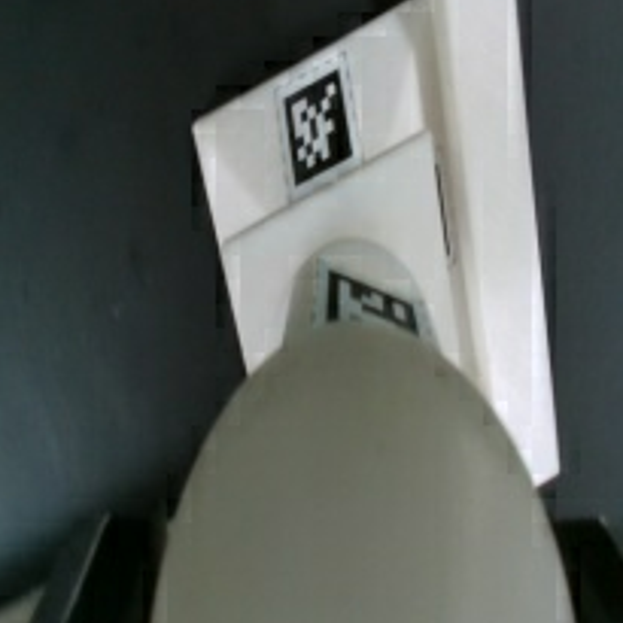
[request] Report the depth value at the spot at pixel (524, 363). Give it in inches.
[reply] Approximately 6.7 inches
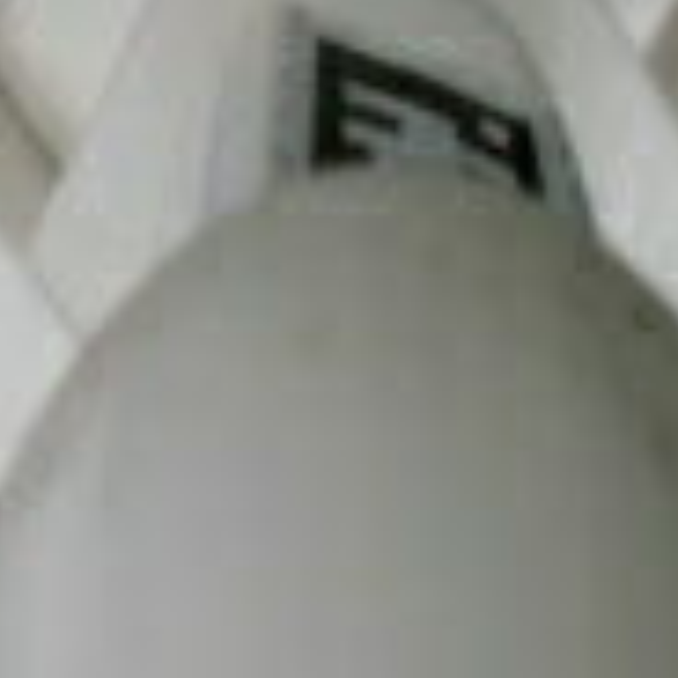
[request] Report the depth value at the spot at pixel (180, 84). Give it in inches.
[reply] Approximately 5.1 inches
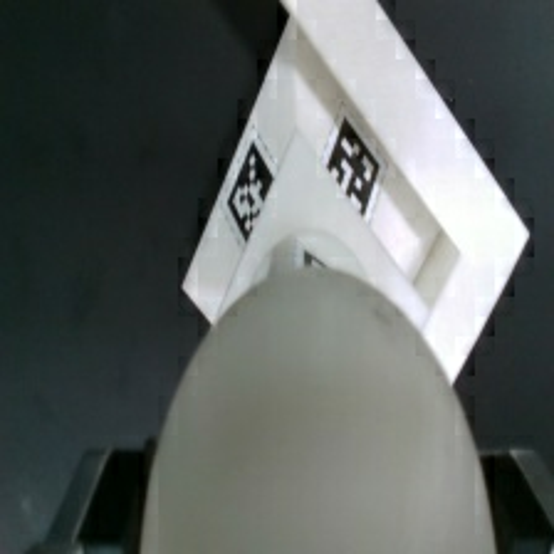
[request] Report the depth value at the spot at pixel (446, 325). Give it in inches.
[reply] Approximately 6.5 inches
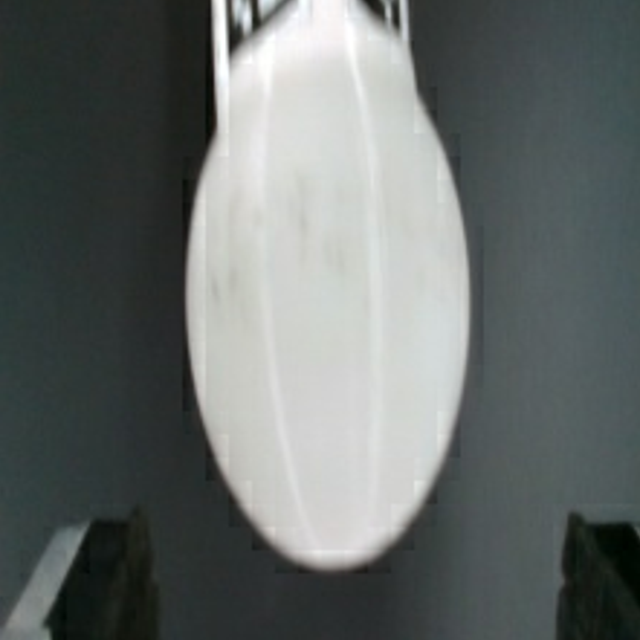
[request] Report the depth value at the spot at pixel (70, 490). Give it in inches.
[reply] Approximately 5.0 inches
